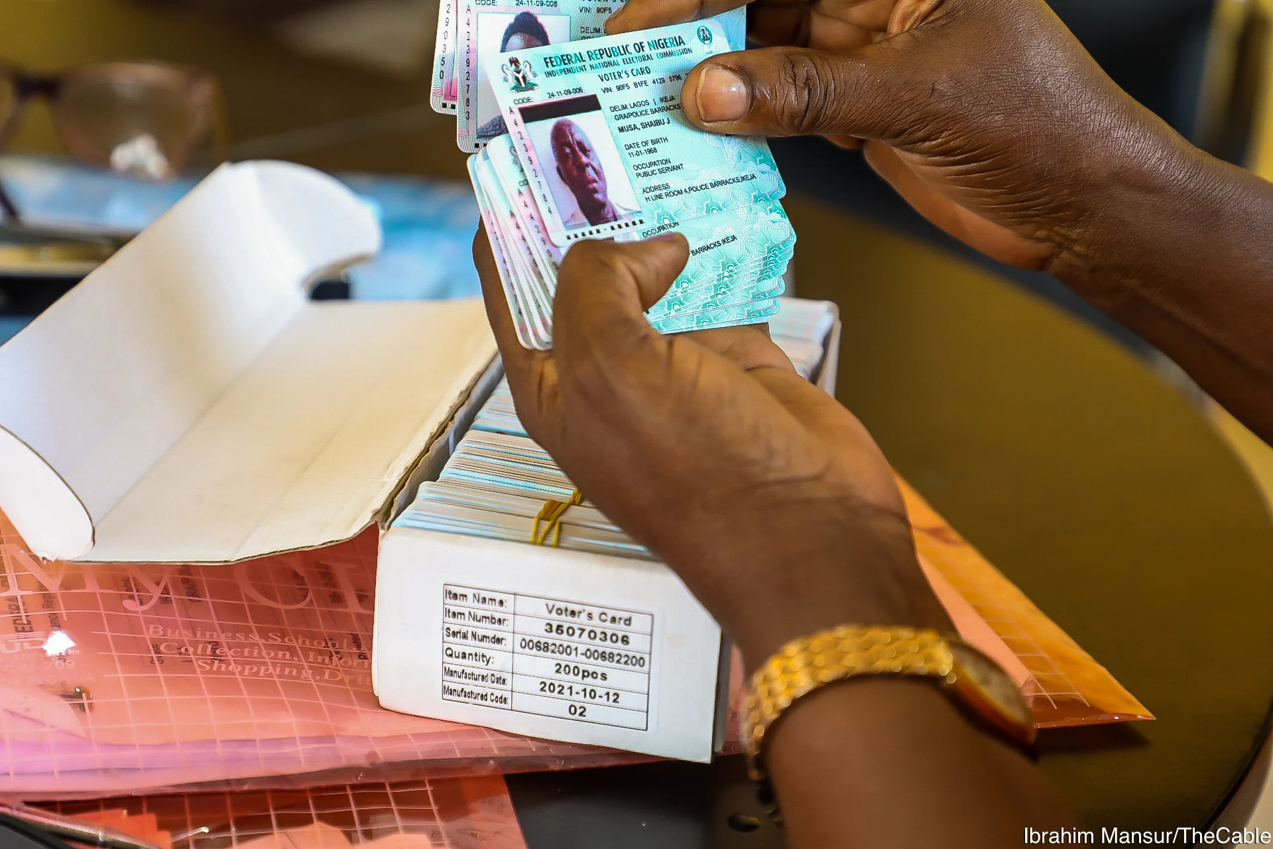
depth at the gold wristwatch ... 38.7 centimetres.
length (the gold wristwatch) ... 6.9 centimetres.
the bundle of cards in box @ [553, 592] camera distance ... 43.5 centimetres.
